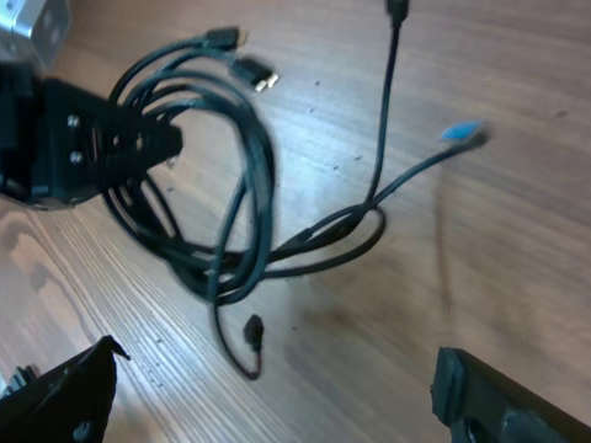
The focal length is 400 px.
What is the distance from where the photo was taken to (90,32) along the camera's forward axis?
69.6cm

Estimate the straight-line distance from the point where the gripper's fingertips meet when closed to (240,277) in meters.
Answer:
0.131

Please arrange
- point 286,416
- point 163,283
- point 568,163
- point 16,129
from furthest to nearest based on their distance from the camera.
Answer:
1. point 163,283
2. point 286,416
3. point 568,163
4. point 16,129

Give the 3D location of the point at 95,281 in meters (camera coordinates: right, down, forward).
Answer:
(-0.280, 0.084, 0.546)

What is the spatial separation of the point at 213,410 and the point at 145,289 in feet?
0.569

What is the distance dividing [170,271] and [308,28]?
0.333 metres

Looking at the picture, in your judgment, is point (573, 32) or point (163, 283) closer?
point (573, 32)

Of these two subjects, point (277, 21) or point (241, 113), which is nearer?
point (241, 113)

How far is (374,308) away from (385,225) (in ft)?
0.249

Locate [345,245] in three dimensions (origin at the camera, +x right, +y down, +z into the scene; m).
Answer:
(0.047, 0.023, 0.386)

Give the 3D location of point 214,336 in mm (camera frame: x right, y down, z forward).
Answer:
(-89, 126, 434)

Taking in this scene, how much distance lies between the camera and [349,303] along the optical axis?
373mm

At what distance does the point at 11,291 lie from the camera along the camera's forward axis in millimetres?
642

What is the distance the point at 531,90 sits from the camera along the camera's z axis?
339 millimetres

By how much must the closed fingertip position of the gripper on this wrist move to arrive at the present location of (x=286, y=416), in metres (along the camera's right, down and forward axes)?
(-0.005, 0.151, 0.283)

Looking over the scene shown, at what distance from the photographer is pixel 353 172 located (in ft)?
1.309

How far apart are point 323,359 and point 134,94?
0.903 ft

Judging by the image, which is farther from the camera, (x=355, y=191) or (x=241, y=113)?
(x=355, y=191)

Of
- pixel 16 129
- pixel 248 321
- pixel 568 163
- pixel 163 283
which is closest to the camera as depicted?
pixel 16 129

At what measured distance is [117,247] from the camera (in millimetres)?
539

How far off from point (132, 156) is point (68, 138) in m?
0.036

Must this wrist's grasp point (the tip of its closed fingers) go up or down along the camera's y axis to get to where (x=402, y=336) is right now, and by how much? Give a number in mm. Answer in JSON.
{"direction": "down", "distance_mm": 64}

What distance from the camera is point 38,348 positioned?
576 millimetres

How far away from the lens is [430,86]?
38.1cm

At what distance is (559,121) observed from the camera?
325 millimetres

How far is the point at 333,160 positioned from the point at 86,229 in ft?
1.289

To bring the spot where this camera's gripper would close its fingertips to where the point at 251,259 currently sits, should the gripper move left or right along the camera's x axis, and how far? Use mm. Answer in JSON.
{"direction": "left", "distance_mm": 20}
